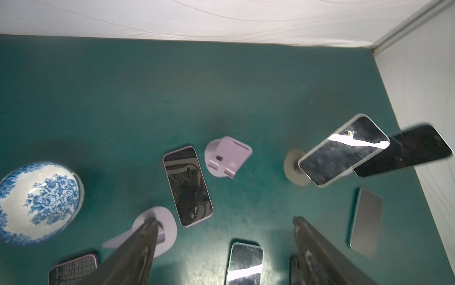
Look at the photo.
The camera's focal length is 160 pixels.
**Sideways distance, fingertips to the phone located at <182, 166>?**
9 centimeters left.

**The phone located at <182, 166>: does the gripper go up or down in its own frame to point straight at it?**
Down.

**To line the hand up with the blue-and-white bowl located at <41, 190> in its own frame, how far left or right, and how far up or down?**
33 centimeters left and 12 centimeters down.

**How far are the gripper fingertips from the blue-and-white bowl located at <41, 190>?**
About 38 centimeters.

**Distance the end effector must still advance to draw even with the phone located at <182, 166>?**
About 23 centimeters.

